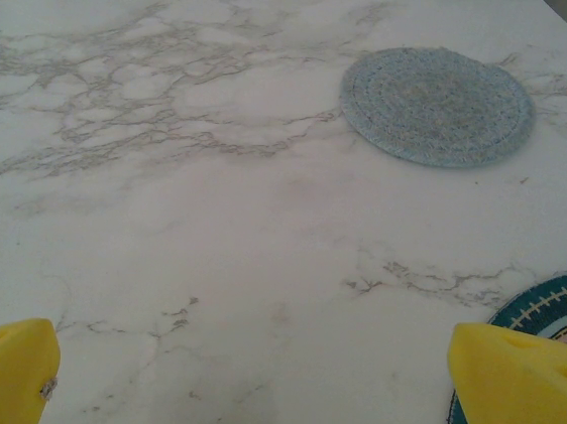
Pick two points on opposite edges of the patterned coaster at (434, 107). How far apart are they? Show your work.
Actual span: about 11.1 cm
Opposite edges: (342, 107), (533, 107)
Apparent span = 533 - 342 = 191 px
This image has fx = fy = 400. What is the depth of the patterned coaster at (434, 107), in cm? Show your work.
Depth = focal length * actual span / apparent span = 400 * 11.1 / 191 = 23.2 cm
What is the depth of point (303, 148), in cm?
21.6
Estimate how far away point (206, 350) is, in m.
0.152
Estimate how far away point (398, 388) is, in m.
0.142
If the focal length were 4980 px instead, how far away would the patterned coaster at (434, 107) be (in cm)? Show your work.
Depth = focal length * actual span / apparent span = 4980 * 11.1 / 191 = 289.4 cm
